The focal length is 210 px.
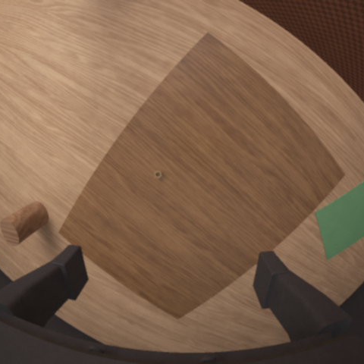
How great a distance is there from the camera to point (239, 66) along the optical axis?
23.8 centimetres

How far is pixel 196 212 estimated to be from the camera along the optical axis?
11.72 inches

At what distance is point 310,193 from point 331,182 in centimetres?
4.0

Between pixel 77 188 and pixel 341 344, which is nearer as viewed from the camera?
pixel 341 344

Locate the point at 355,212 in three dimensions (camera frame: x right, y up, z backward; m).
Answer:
(0.288, -0.051, -0.270)

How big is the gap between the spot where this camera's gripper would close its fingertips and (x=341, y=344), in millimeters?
93

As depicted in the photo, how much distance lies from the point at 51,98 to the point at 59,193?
155mm

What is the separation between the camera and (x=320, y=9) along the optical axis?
31.5 cm

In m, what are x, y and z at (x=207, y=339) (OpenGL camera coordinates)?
(0.055, -0.349, -0.381)

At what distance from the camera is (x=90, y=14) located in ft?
0.760

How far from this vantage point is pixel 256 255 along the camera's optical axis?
30.8 cm

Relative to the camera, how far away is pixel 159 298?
1.156 feet

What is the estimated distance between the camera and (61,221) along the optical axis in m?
0.330

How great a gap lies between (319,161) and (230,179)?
0.442 feet

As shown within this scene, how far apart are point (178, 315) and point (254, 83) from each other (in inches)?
16.41

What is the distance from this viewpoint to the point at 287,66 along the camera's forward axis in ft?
0.757

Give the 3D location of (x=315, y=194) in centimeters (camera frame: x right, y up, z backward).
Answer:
(19.6, -1.9, -27.2)

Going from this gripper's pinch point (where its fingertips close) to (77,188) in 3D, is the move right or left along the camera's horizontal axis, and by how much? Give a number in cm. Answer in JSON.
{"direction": "left", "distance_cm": 15.6}

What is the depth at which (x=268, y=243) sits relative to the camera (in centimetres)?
30.0

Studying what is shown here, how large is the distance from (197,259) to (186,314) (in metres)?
0.141

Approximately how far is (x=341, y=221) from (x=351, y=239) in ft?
0.175
